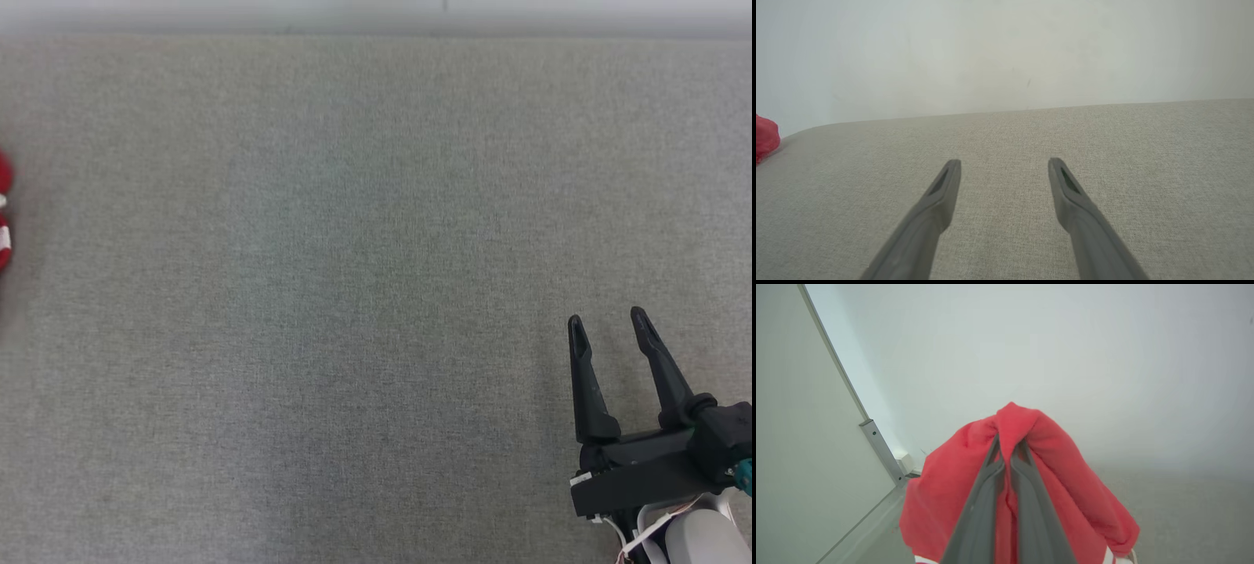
How far from the camera would you say point <833, 271> is? Round it.
15 centimetres.
How far from the camera would you say point <815, 61> is? Round it.
63 centimetres.
How far from the camera would you say point <1149, 179> is? Round it.
17 centimetres.
